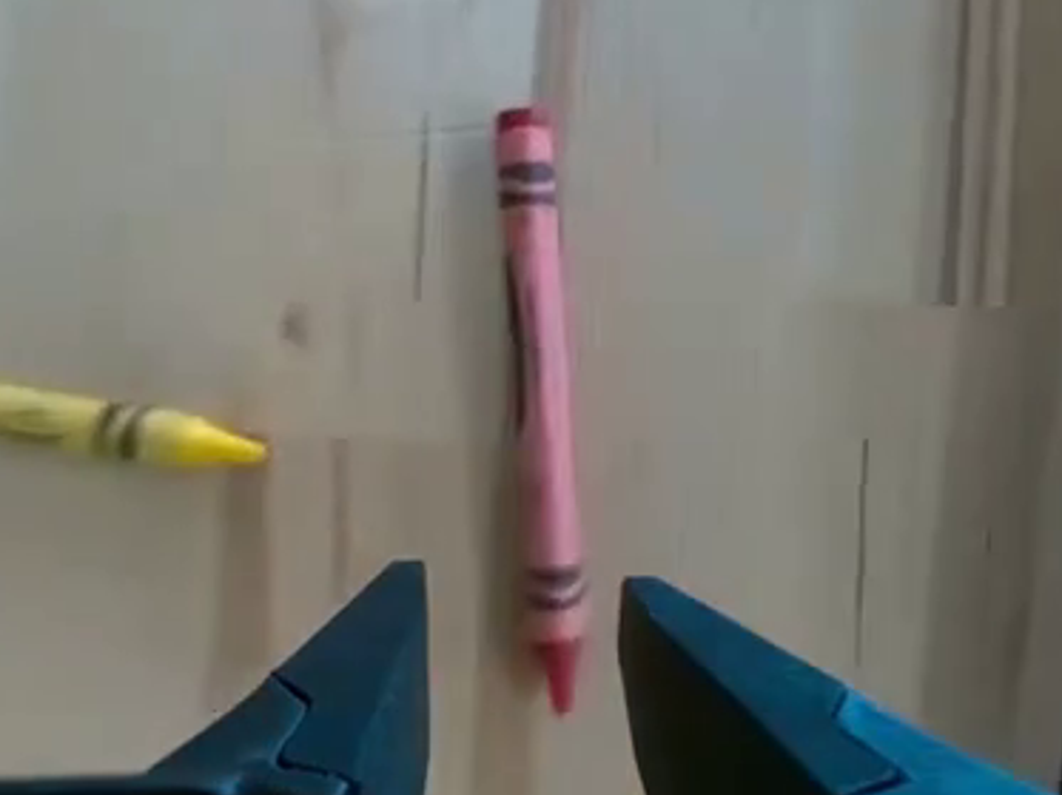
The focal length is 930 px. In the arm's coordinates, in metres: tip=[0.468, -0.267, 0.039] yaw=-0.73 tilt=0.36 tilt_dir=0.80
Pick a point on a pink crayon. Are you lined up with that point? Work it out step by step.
Pink crayon: at (553, 582)
Going straight down, the gripper lands at: (519, 567)
Offset right in the picture ≈ 0.005 m
Offset up in the picture ≈ -0.002 m
Picture right, in the arm's axes = (cos(yaw), sin(yaw)) = (cos(-0.73), sin(-0.73)) = (0.745, -0.667)
Picture up, in the arm's axes = (-sin(yaw), cos(yaw)) = (0.667, 0.745)
Move = offset right × picture right + offset up × picture up = 0.005 × (0.745, -0.667) + (-0.002) × (0.667, 0.745) = (0.002, -0.005) m
Target = tip + move = (0.468, -0.267) + (0.002, -0.005) = (0.470, -0.272) m
Distance to move = √(0.002² + (-0.005)²) = 0.005 m
Lined up (within 0.02 m)? 0.005 < 0.02, so yes
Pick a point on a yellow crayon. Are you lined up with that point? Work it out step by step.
Yellow crayon: at (92, 425)
Going straight down, the gripper lands at: (519, 567)
Offset right in the picture ≈ -0.070 m
Offset up in the picture ≈ 0.022 m
Picture right, in the arm's axes = (cos(yaw), sin(yaw)) = (cos(-0.73), sin(-0.73)) = (0.745, -0.667)
Picture up, in the arm's axes = (-sin(yaw), cos(yaw)) = (0.667, 0.745)
Move = offset right × picture right + offset up × picture up = -0.070 × (0.745, -0.667) + 0.022 × (0.667, 0.745) = (-0.037, 0.063) m
Target = tip + move = (0.468, -0.267) + (-0.037, 0.063) = (0.431, -0.204) m
Distance to move = √((-0.037)² + 0.063²) = 0.073 m
Lined up (within 0.02 m)? 0.073 ≥ 0.02, so no
